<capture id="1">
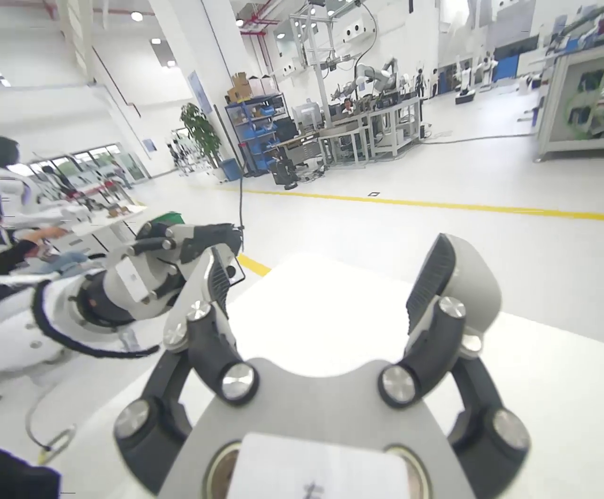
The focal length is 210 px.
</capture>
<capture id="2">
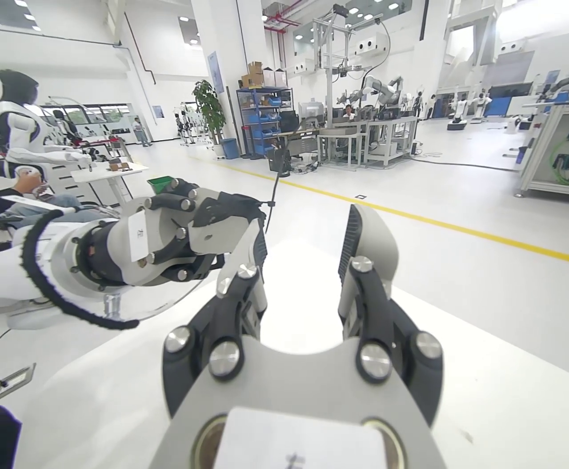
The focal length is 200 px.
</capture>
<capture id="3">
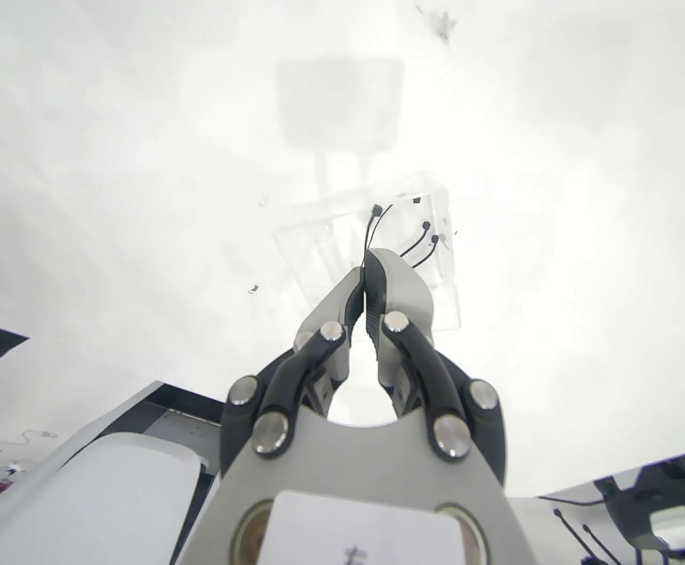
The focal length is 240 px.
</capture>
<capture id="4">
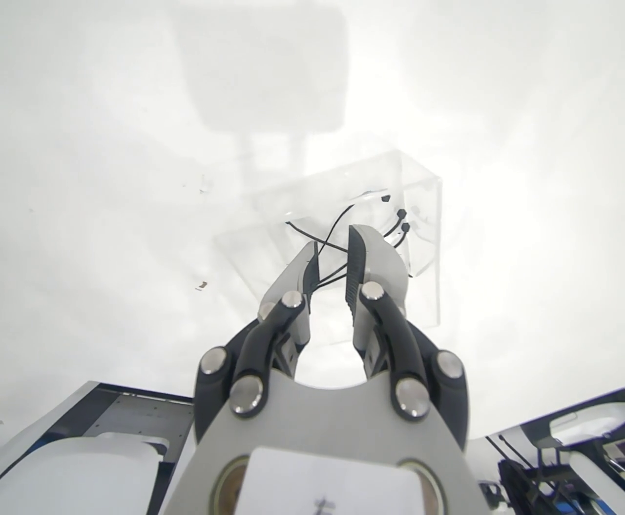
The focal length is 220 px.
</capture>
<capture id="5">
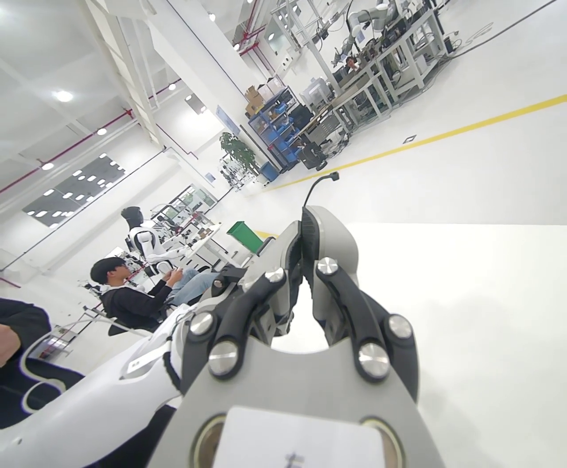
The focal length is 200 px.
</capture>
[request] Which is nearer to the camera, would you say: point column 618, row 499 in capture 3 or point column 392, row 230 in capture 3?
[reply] Point column 392, row 230 in capture 3
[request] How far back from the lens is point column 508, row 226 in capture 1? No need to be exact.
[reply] 1.6 m
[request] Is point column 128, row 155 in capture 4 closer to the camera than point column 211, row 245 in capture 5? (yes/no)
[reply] Yes
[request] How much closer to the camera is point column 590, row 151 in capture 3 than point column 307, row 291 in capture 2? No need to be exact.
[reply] 0.3 m
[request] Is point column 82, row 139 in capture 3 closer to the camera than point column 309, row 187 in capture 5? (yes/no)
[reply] Yes
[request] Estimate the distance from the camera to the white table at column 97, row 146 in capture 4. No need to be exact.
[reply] 0.1 m
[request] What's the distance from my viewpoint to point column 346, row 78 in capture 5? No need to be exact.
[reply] 3.8 m
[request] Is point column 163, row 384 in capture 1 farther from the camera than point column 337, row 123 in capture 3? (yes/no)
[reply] No
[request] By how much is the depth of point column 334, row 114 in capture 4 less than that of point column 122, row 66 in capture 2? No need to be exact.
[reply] 5.1 m
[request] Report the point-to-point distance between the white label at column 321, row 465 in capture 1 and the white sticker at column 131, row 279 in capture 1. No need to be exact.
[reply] 0.2 m
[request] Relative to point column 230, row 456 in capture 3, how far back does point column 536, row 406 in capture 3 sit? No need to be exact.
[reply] 0.2 m
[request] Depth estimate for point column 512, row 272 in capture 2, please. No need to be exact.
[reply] 1.3 m
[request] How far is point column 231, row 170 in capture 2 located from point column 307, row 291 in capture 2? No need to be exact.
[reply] 4.2 m
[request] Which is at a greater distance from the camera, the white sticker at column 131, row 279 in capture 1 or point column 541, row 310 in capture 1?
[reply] Point column 541, row 310 in capture 1
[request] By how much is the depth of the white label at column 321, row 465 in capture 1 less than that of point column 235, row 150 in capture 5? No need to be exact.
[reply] 5.4 m
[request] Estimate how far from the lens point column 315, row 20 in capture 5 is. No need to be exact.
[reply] 3.7 m
